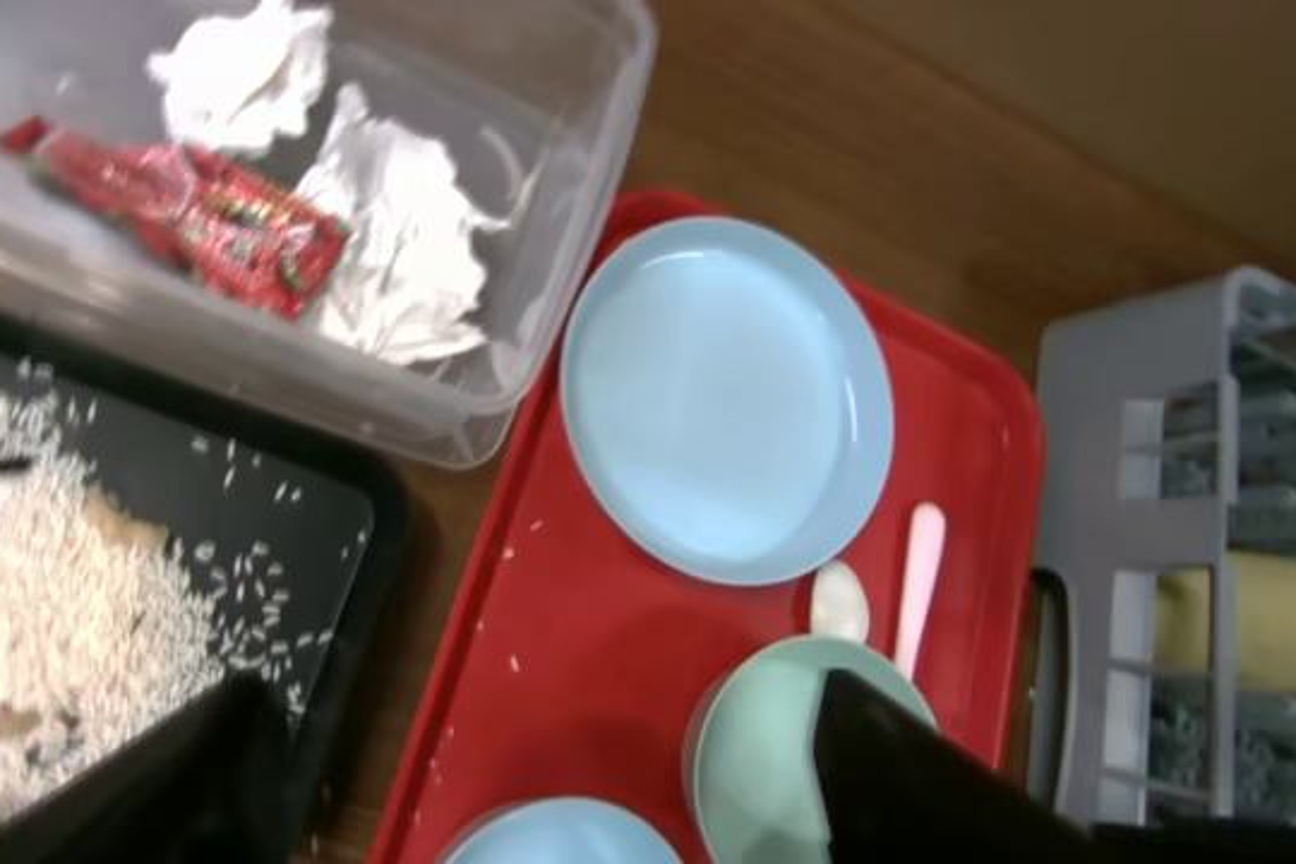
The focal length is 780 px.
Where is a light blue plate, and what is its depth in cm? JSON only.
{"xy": [723, 363], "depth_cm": 40.6}
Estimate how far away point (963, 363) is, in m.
0.45
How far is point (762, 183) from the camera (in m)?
0.44
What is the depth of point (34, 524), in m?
0.30
